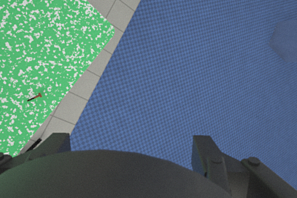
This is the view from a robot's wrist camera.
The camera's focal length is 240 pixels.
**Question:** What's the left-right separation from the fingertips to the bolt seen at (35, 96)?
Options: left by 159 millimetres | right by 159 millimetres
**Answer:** left by 159 millimetres

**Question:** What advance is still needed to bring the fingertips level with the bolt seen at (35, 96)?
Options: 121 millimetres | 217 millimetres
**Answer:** 217 millimetres

